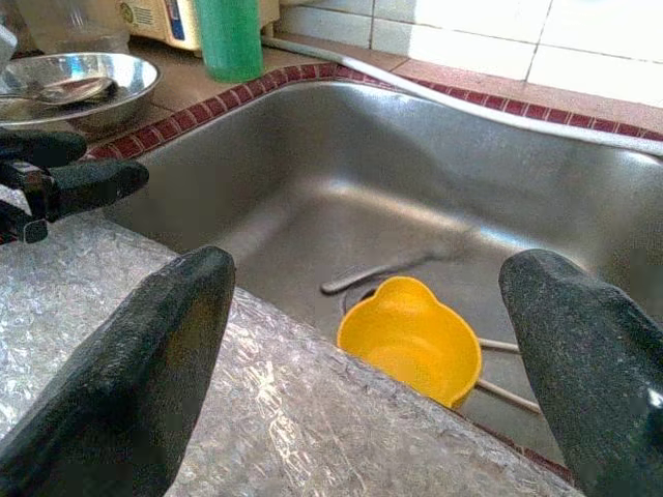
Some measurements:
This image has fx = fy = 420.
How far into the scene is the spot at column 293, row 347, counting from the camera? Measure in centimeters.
15.8 centimeters
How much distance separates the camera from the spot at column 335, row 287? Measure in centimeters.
42.2 centimeters
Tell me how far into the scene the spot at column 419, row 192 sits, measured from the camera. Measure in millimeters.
480 millimeters
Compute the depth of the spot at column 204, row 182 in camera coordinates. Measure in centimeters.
39.5 centimeters
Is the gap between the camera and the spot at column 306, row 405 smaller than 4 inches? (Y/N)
N
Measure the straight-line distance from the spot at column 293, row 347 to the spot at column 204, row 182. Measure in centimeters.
27.7 centimeters
